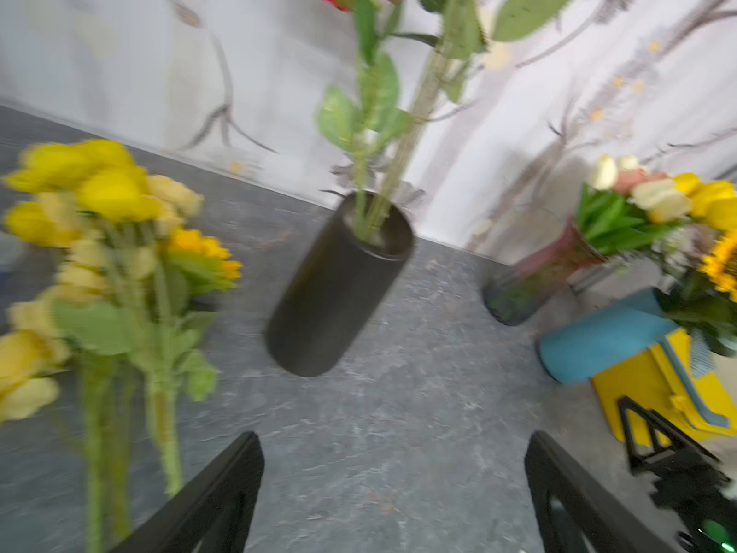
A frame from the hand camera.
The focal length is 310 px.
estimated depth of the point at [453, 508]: 362 millimetres.
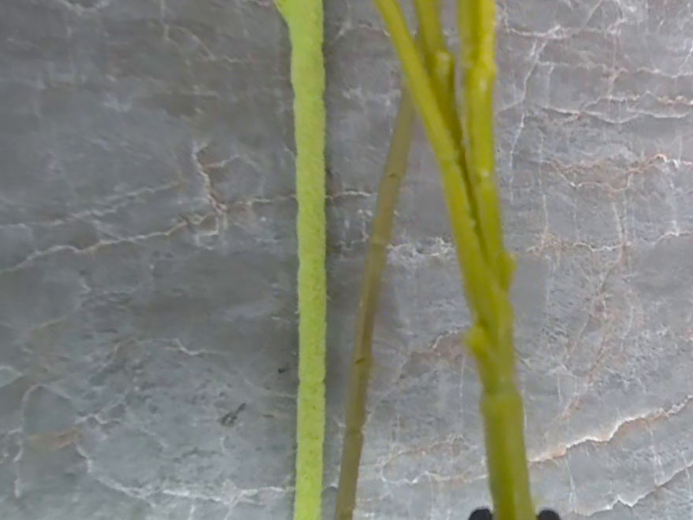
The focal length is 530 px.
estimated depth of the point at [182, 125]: 142 millimetres.
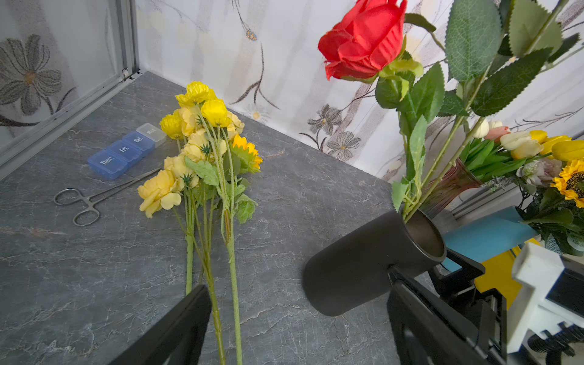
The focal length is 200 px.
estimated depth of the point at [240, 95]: 544 millimetres.
